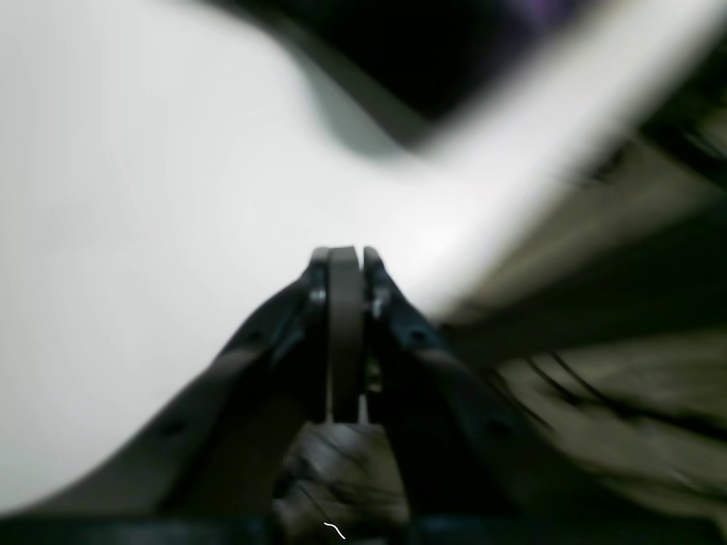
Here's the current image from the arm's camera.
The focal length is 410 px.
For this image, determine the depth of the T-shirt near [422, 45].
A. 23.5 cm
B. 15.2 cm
B

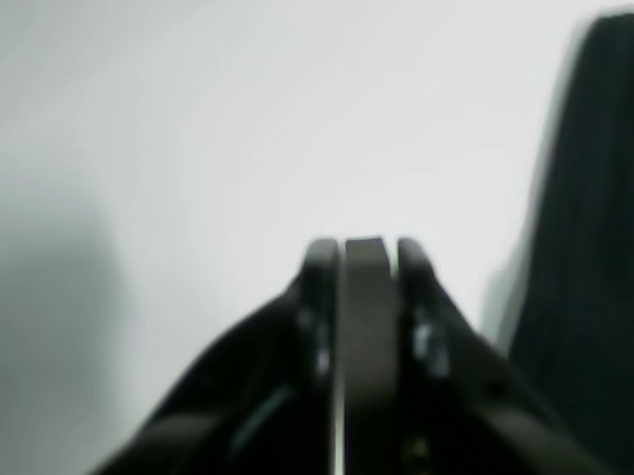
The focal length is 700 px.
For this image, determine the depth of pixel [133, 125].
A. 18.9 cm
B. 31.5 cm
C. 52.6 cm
B

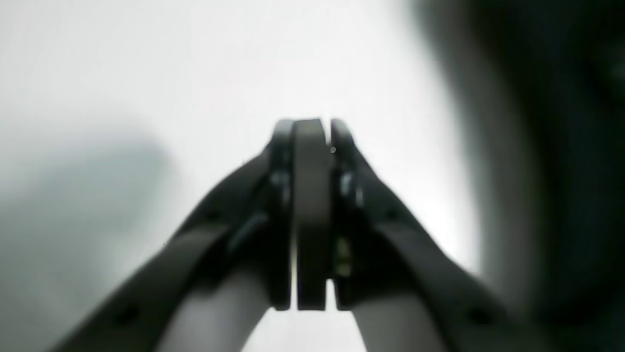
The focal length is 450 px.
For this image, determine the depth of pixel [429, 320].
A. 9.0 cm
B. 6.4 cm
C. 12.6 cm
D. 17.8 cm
B

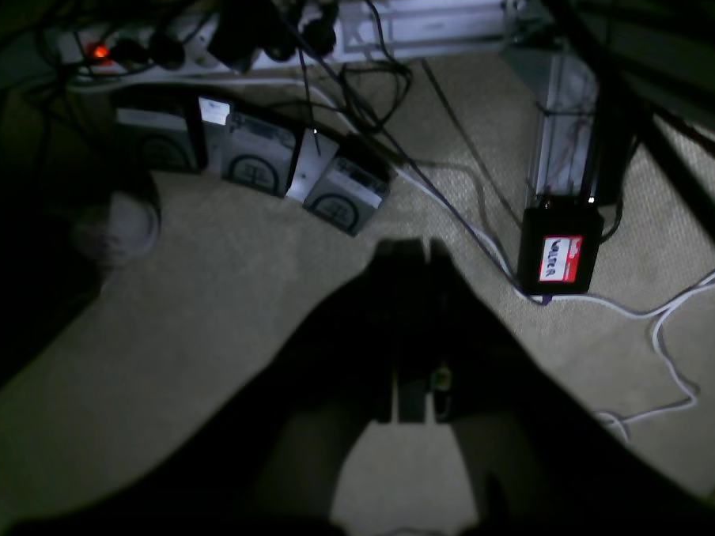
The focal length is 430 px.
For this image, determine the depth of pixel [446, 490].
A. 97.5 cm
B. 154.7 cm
A

